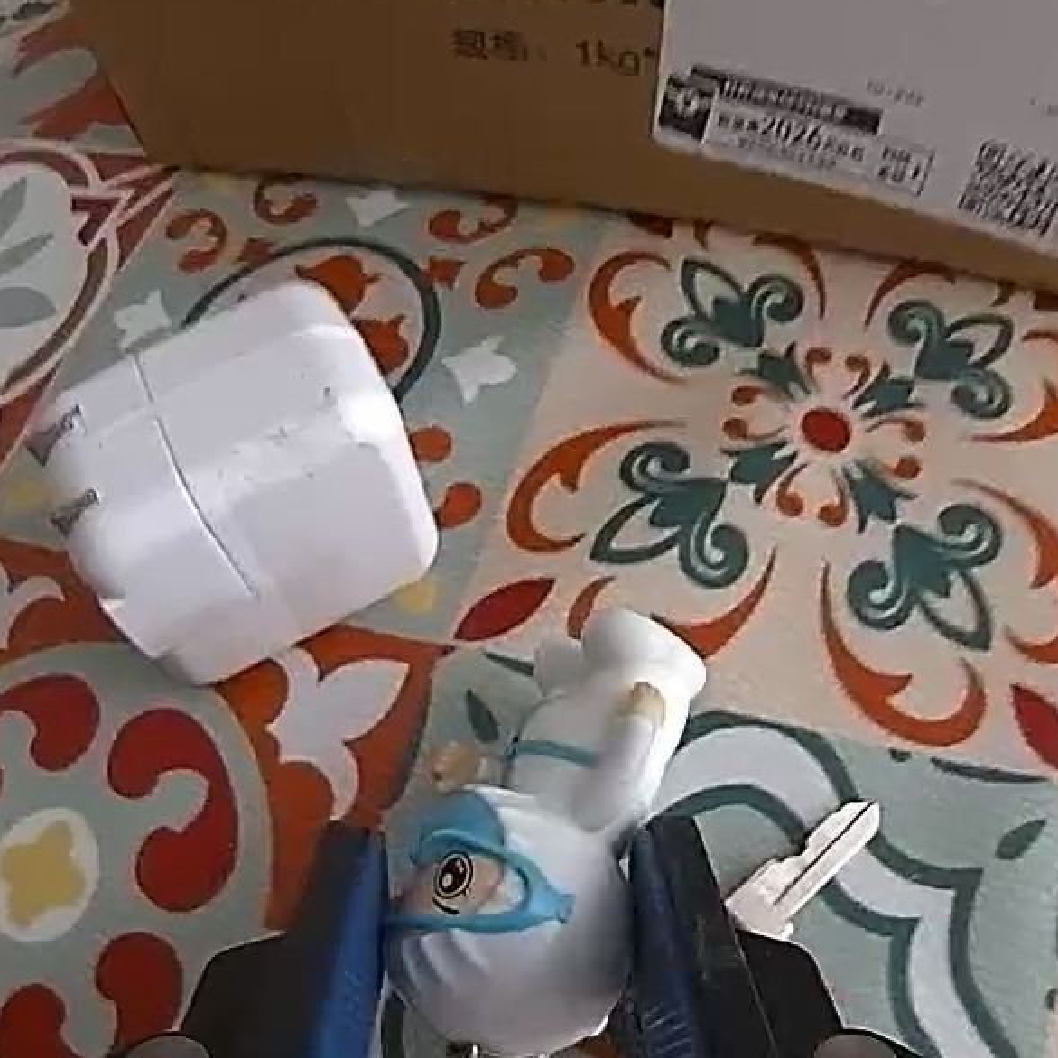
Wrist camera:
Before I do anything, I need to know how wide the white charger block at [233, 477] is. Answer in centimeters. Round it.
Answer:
~4 centimeters
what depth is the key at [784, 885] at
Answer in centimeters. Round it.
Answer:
~13 centimeters
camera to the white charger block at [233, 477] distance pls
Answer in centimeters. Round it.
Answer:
~13 centimeters
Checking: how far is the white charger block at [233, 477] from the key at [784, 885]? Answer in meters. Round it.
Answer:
~0.08 meters
